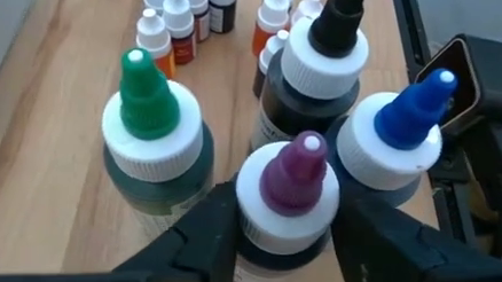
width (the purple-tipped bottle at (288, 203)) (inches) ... 1
